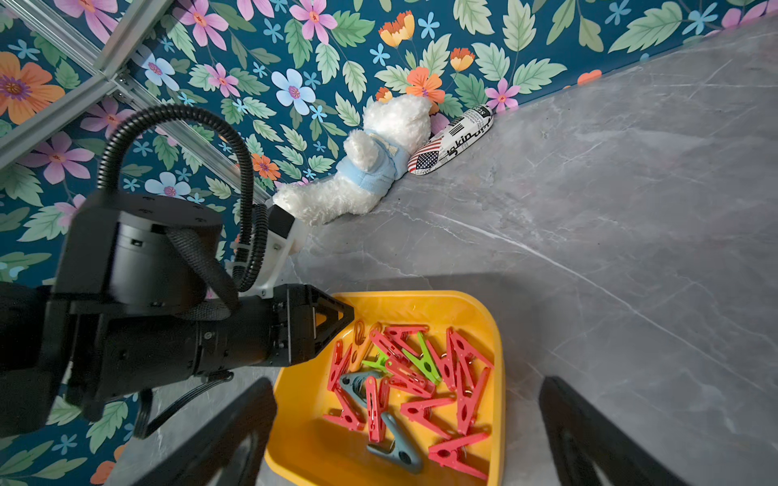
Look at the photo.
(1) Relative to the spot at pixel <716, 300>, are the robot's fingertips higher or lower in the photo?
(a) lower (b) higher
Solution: a
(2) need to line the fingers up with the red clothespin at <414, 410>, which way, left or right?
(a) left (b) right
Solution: b
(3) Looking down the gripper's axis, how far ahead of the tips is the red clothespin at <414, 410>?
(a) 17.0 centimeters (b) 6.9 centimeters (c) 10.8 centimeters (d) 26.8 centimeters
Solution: c
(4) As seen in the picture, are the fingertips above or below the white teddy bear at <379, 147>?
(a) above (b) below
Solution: b
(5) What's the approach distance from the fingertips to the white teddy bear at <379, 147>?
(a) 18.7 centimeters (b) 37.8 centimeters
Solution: b
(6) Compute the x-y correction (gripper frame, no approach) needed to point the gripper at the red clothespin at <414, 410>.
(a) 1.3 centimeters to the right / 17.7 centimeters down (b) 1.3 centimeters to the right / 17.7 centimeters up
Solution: a
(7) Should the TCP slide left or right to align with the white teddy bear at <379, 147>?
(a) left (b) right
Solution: a
